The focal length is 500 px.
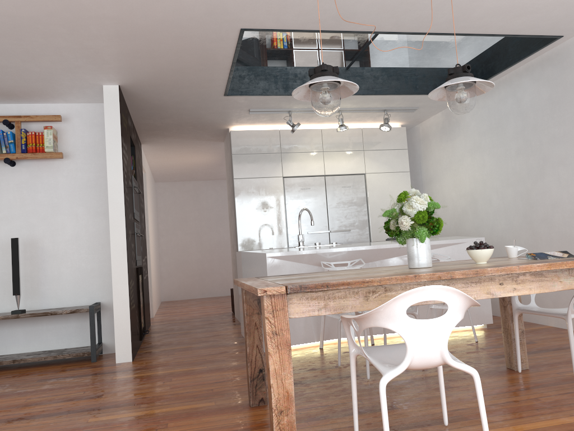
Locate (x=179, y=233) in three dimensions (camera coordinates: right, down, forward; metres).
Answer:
(-2.29, 0.38, 10.56)

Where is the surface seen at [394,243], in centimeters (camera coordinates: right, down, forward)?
(101, 26, 467)

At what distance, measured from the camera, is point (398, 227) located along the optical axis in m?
2.72

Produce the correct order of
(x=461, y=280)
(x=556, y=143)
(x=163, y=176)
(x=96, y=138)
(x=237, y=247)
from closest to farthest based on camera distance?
(x=461, y=280), (x=556, y=143), (x=96, y=138), (x=237, y=247), (x=163, y=176)

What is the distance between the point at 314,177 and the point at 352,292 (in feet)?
14.2

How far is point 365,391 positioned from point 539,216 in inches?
110

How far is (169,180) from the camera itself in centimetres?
1047

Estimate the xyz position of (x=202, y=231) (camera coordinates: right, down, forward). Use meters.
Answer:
(-1.82, 0.34, 10.67)

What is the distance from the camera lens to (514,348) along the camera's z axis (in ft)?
10.6

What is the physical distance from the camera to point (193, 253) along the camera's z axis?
1059 cm

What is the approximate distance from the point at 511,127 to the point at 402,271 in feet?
10.7

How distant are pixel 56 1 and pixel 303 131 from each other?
12.5 feet

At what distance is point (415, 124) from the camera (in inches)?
275

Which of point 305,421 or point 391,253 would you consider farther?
point 391,253

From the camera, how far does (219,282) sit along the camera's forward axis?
34.9 ft

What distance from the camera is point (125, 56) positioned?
13.0 feet

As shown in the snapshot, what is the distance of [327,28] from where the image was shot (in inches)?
146

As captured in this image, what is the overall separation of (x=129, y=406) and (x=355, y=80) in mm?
3906

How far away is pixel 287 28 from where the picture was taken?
3.66m

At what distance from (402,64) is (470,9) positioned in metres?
1.85

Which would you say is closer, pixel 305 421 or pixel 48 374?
pixel 305 421

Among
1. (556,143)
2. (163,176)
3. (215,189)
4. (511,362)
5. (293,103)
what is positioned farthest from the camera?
(215,189)

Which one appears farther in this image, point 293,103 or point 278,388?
point 293,103
